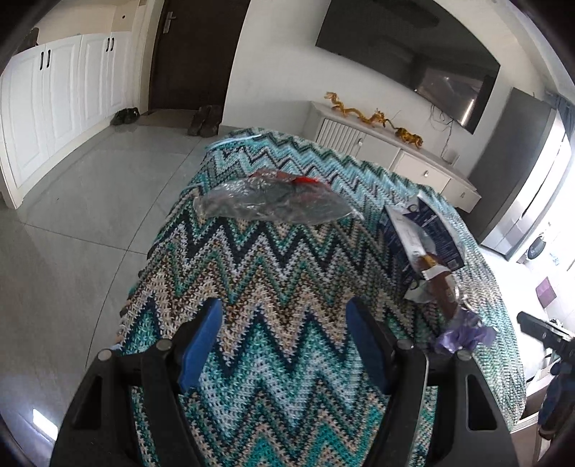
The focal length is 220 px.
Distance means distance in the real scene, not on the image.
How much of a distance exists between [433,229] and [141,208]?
105.0cm

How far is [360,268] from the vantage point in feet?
0.745

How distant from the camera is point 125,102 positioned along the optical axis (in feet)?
4.577

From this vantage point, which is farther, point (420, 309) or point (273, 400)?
point (420, 309)

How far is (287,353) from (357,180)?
33.2cm

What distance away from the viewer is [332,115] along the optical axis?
3.780 ft

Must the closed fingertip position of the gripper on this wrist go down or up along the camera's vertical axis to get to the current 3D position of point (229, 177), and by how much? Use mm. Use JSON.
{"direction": "up", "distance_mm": 119}

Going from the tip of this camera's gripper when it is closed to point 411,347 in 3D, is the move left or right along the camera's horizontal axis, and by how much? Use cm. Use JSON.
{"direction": "right", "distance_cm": 4.8}

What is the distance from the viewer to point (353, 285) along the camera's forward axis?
208 mm

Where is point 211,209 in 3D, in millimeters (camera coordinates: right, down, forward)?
(-77, -34, 222)

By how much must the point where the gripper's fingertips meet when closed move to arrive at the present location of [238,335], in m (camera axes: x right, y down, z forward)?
(-0.033, 0.032, 0.016)

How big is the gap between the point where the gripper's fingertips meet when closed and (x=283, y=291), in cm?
5.3

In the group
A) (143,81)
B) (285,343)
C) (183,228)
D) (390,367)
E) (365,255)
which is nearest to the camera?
(390,367)

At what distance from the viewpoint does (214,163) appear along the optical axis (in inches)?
11.27

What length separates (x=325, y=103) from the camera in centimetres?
130.0

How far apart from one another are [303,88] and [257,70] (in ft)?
1.122

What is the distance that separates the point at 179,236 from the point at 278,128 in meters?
1.511

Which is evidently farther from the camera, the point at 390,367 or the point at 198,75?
the point at 198,75

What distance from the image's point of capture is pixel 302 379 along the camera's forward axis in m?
0.136

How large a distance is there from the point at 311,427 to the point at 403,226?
0.245 meters

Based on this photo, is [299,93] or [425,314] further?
[299,93]

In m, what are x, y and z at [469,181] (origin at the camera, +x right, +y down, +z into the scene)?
(1.825, -0.603, 1.544)

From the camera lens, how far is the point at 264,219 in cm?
23.6

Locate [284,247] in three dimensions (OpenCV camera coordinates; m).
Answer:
(0.000, 0.005, 0.217)

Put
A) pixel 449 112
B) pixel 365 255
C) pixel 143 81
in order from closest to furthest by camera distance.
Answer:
pixel 365 255 → pixel 449 112 → pixel 143 81

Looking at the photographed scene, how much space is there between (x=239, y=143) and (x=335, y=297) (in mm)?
283

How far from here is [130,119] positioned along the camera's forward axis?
56.44 inches
